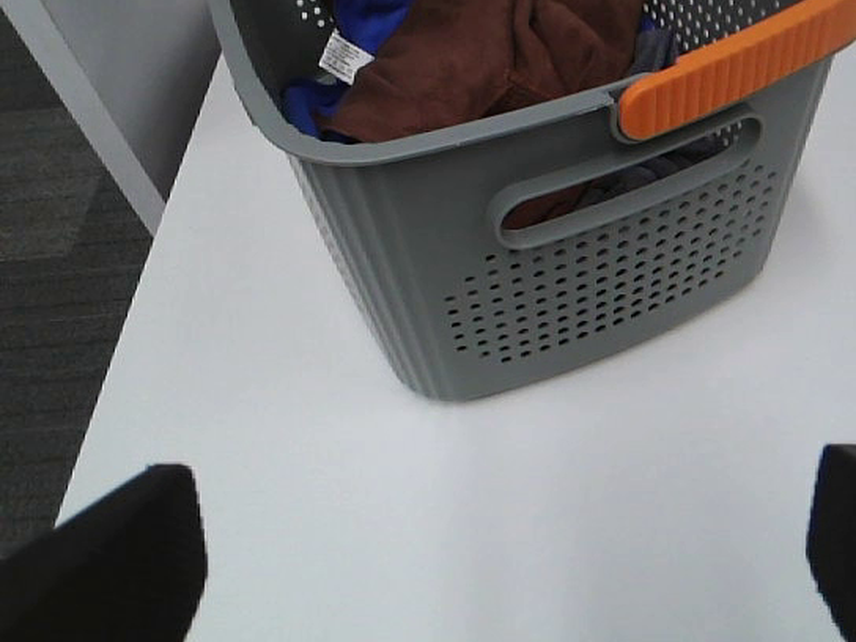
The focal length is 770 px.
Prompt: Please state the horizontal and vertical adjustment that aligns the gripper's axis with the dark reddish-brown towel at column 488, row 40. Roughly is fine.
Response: About 0.00 m left and 0.05 m up.

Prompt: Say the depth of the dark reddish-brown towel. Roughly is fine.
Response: Roughly 0.48 m.

